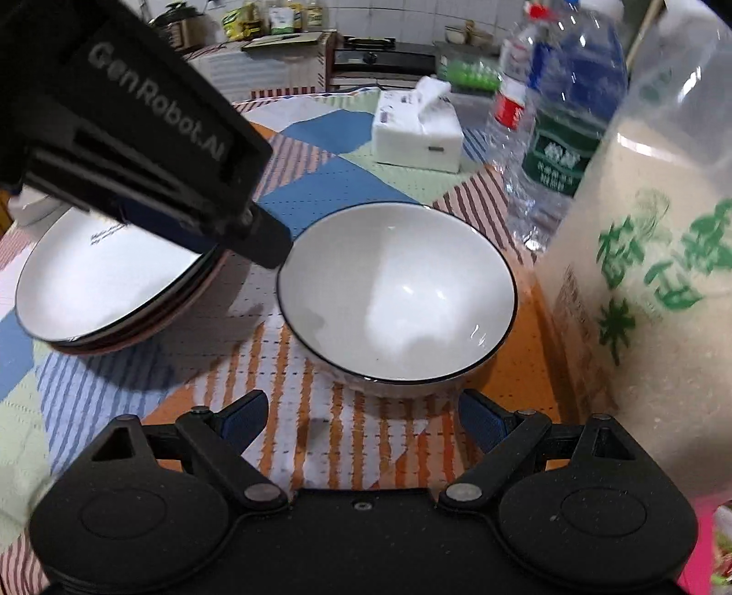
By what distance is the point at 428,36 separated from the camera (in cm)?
114.5

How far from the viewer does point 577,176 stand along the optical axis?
20.1 centimetres

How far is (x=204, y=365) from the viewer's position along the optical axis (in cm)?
19.8

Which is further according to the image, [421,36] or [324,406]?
[421,36]

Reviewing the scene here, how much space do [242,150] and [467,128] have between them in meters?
0.441

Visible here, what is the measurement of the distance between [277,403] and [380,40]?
1504 mm

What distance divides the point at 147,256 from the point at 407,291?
207 mm

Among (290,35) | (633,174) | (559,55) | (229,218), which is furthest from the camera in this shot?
(290,35)

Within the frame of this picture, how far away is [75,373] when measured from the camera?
0.189m

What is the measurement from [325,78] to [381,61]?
8.71 inches

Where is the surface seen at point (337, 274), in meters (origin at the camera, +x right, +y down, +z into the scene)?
(-0.014, -0.026, 0.198)

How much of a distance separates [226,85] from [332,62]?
0.398m

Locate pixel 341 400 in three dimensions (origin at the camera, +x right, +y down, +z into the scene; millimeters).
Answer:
(-11, 44, 188)

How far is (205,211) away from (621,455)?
123 millimetres

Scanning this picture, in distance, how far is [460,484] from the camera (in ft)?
0.200

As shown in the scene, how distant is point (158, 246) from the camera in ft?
0.792

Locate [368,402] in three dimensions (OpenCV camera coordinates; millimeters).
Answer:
(3, 45, 187)

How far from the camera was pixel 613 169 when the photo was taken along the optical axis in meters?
0.125

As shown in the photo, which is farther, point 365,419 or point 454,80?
point 454,80

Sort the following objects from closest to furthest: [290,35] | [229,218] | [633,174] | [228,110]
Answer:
[228,110], [229,218], [633,174], [290,35]

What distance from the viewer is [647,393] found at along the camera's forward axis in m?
0.107

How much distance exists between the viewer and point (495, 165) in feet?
1.149

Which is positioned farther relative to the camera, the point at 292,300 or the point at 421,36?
the point at 421,36
